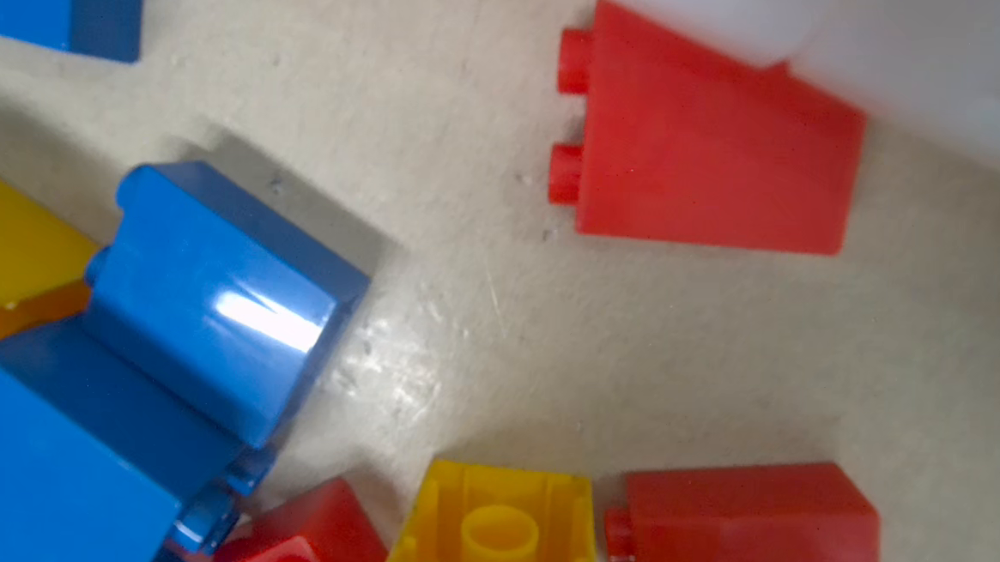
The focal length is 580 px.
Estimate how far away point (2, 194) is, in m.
0.114
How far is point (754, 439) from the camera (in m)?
0.110
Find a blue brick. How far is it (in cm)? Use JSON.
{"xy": [221, 304], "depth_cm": 10.1}
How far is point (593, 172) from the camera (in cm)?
9.0
